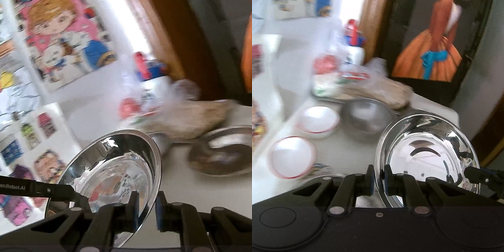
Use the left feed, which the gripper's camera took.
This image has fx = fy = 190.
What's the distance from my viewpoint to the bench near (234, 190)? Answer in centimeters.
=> 23.1 cm
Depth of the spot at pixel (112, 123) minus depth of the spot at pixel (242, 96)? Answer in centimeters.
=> -11.7 cm
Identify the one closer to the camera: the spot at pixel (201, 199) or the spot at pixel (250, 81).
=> the spot at pixel (201, 199)
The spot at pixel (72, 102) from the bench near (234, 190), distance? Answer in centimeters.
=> 45.0 cm
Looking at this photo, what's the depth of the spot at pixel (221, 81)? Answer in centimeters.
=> 71.2 cm
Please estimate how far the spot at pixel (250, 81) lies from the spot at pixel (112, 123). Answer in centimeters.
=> 59.8 cm
